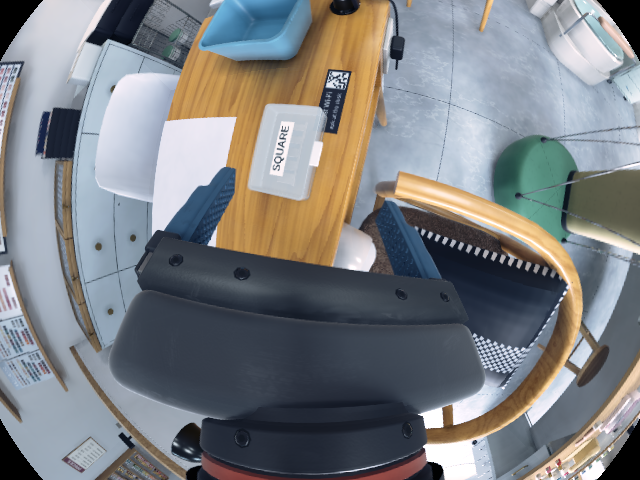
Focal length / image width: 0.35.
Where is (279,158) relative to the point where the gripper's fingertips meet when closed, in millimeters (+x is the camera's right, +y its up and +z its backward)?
(-44, 70, -108)

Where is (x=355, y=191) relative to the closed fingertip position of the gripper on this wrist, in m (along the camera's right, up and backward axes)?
(0.071, 0.057, -0.243)

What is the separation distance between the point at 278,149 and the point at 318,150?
5.2cm

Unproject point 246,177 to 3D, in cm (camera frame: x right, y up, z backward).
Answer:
(-11.0, 9.4, -31.0)

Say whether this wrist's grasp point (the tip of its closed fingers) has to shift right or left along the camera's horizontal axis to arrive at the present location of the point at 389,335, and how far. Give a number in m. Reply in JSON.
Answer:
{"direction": "right", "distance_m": 0.026}

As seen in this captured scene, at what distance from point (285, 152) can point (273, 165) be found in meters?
0.022

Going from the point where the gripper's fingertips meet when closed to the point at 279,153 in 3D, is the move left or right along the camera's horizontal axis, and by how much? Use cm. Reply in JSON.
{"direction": "left", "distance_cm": 4.4}

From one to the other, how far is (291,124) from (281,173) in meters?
0.064

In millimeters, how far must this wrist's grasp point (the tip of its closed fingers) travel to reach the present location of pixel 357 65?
235

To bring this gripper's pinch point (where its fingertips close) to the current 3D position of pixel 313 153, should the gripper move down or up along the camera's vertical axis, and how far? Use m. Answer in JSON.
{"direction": "up", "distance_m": 0.071}

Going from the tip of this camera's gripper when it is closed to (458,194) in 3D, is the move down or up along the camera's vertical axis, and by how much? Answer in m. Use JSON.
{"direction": "up", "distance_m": 0.023}

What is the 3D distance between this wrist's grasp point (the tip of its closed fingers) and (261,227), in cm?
18.8

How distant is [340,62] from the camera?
24.1 centimetres

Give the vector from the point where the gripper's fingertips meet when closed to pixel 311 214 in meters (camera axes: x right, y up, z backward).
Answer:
(-0.005, 0.003, -0.146)

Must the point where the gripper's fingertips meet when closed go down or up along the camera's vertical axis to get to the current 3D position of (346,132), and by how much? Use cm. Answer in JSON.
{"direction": "up", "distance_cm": 10.8}

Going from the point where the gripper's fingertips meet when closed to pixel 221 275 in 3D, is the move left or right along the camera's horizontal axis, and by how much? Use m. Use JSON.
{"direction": "left", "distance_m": 0.021}

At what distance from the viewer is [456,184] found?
0.868m

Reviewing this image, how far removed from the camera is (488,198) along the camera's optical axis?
83.3 centimetres

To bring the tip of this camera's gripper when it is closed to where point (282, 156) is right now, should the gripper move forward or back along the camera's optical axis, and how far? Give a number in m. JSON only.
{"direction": "forward", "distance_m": 0.107}

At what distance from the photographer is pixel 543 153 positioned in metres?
0.533
